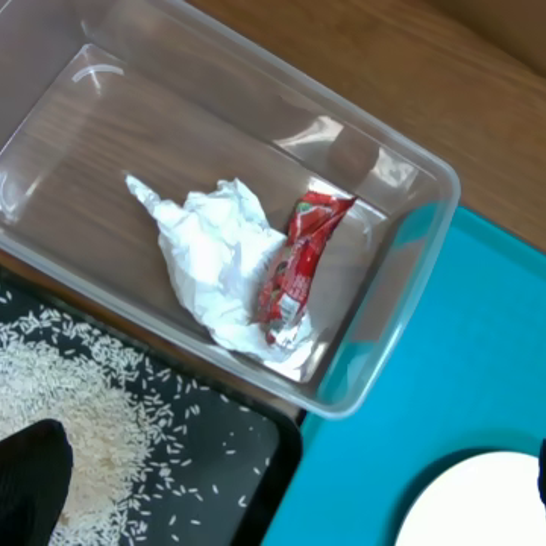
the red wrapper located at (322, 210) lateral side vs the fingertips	Right
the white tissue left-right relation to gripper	Left
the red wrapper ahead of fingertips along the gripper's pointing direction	30cm
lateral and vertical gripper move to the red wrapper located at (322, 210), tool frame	Right 1cm, down 5cm
